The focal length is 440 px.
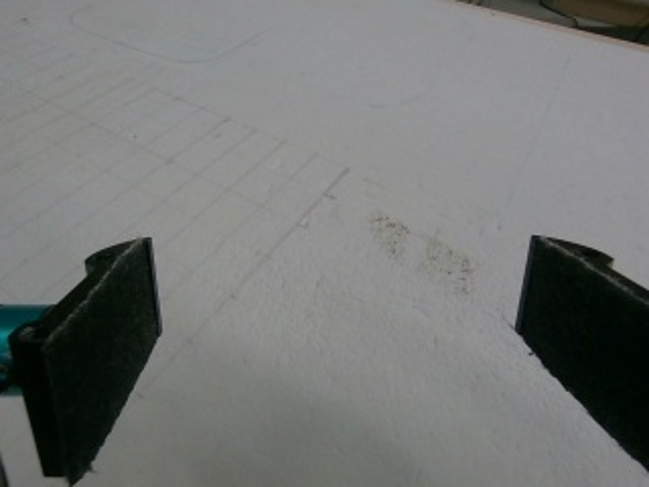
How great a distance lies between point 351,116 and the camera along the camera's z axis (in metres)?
0.26

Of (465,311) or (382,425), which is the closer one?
(382,425)

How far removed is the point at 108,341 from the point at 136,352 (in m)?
0.01

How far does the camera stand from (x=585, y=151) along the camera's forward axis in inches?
9.96

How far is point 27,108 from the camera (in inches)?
9.51

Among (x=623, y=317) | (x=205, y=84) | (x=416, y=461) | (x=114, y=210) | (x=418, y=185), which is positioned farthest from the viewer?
(x=205, y=84)

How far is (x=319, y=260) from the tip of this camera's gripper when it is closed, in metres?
0.07

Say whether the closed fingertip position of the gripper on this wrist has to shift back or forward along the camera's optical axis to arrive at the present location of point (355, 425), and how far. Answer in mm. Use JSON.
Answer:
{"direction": "forward", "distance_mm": 26}

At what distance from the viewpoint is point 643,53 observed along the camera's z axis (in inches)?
13.78

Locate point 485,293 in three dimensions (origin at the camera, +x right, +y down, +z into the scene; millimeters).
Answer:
(63, 20, 179)

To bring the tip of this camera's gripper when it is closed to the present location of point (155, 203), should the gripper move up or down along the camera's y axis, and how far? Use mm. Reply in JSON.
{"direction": "up", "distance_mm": 25}

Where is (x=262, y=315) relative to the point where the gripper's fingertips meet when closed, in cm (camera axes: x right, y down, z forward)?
(-2.3, 2.0, 5.0)

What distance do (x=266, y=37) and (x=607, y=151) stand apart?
0.23m

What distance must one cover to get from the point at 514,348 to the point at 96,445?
14.1 centimetres

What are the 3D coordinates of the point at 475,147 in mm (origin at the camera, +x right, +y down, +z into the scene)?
(82, -53, 248)

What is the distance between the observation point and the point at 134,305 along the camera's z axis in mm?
86

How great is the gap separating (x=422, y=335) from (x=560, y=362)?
2.98 inches

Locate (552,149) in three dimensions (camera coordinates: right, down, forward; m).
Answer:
(0.126, -0.052, 0.253)

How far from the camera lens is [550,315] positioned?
91 mm

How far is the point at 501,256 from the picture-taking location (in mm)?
193

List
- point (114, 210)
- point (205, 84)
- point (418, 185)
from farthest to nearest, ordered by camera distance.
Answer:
point (205, 84) → point (418, 185) → point (114, 210)

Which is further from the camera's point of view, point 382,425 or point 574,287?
point 382,425

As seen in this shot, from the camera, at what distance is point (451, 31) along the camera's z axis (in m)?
0.35

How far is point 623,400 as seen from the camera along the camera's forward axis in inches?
2.94

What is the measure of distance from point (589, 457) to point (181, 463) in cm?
12.3

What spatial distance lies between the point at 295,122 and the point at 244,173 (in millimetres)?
53

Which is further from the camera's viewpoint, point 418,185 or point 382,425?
point 418,185
